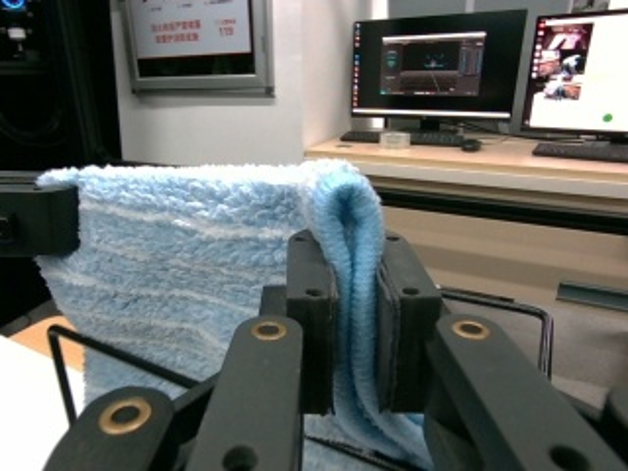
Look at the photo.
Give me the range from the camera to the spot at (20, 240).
5.6 inches

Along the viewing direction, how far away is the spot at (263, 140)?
57.6 inches

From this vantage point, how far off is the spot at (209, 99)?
59.0 inches

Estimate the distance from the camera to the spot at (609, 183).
42.6 inches

